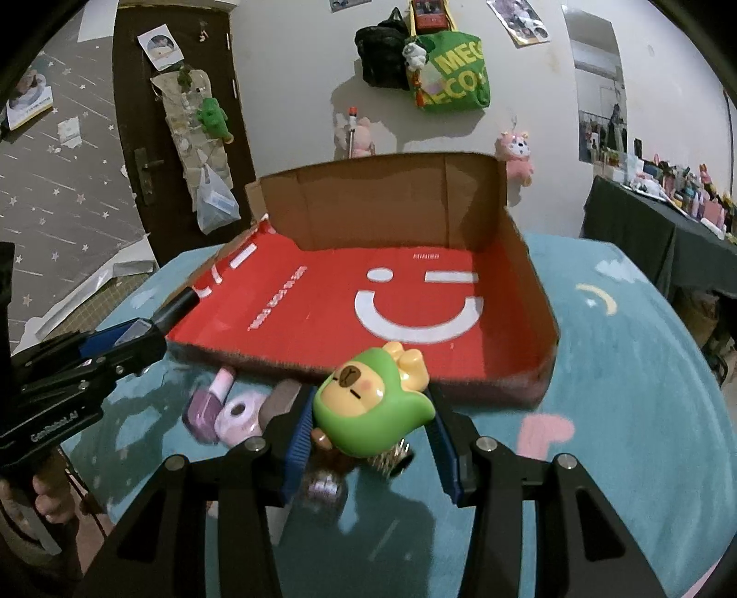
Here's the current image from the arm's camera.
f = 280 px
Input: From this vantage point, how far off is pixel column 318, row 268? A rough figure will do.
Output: 39 centimeters
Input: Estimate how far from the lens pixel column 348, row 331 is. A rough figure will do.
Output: 27 centimeters
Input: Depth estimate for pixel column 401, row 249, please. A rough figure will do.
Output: 40 centimeters
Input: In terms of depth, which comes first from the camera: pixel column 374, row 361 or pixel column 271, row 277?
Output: pixel column 374, row 361
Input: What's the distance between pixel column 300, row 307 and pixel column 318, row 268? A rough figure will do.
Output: 10 centimeters
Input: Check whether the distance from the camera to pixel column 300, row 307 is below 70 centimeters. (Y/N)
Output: Y
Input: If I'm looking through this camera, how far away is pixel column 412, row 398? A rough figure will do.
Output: 9 centimeters
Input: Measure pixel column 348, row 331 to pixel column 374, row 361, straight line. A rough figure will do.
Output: 17 centimeters
